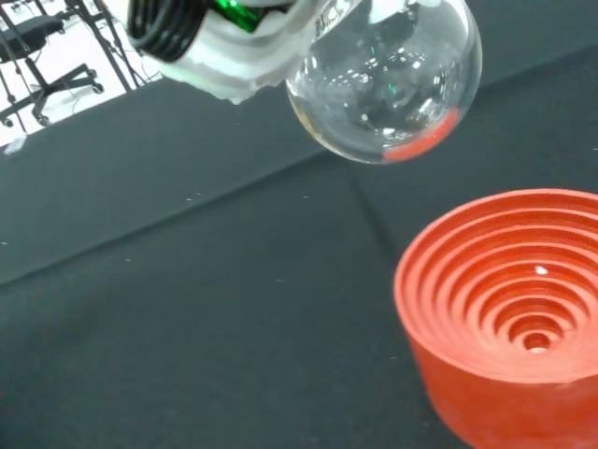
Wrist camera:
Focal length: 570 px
What's the camera's distance to the spot at pixel 426,435? -> About 225 mm
Can you estimate how far the spot at pixel 32,331 is from the spot at pixel 163,303? -> About 95 mm
Let me know the depth of the spot at pixel 451,186. -> About 347 mm
Which would the camera see as farther away: the spot at pixel 246,160 or the spot at pixel 572,79? -> The spot at pixel 246,160
Give the 3D distance separating the spot at pixel 451,186 and the spot at pixel 426,435. -> About 167 mm
